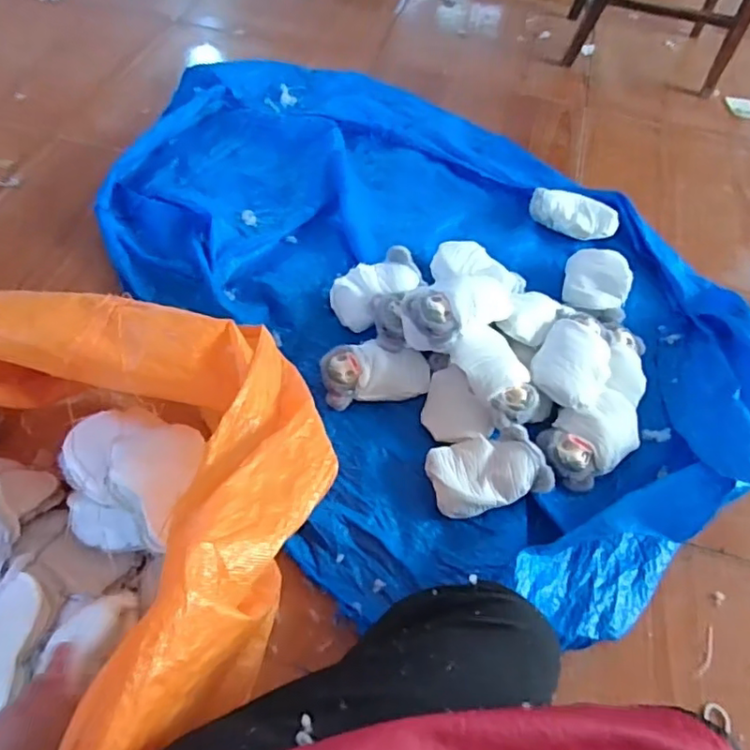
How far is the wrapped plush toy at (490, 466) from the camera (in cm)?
93.4
